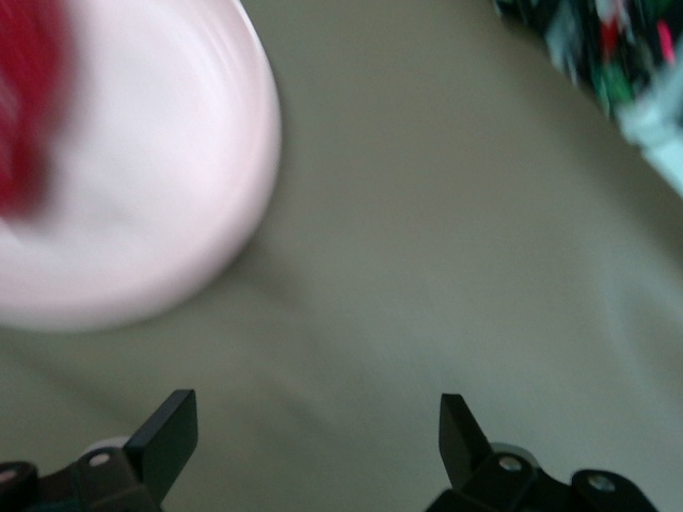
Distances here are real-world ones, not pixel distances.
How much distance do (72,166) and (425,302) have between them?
21.0 centimetres

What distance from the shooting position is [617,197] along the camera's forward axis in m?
0.29

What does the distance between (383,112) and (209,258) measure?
133mm

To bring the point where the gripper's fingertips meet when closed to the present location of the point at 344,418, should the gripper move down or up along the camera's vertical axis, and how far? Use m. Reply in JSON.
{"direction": "down", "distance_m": 0.035}

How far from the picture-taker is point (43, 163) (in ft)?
0.67

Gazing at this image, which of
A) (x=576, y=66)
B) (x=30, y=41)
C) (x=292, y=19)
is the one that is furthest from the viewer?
(x=576, y=66)

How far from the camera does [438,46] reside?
10.01 inches

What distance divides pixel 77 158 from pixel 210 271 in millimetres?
87

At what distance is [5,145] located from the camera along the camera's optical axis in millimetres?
196

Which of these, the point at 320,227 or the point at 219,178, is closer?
the point at 219,178

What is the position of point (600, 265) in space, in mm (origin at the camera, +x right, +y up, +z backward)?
(180, -3, -289)

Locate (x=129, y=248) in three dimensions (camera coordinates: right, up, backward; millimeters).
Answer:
(-111, 7, -213)

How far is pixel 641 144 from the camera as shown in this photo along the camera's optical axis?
0.957 feet

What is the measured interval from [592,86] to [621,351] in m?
0.19

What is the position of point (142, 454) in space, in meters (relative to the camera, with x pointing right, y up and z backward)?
(-0.056, -0.054, -0.114)

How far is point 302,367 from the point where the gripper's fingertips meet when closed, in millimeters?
84

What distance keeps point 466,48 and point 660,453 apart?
326mm

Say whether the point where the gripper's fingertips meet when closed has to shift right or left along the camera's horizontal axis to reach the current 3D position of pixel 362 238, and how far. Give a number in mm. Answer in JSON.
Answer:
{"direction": "right", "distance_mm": 21}

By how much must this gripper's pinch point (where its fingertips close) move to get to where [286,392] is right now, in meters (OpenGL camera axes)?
(-0.024, -0.016, -0.081)

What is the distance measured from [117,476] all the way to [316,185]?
0.584 feet

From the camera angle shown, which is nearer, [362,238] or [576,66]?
[362,238]

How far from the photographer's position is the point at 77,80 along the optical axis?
0.21m

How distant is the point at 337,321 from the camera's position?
250 mm

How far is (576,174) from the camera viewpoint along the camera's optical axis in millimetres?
281

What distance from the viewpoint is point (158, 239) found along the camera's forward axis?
21.5 cm

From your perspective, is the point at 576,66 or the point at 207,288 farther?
the point at 576,66

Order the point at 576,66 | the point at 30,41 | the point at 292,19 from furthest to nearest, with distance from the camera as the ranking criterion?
the point at 576,66 > the point at 292,19 > the point at 30,41
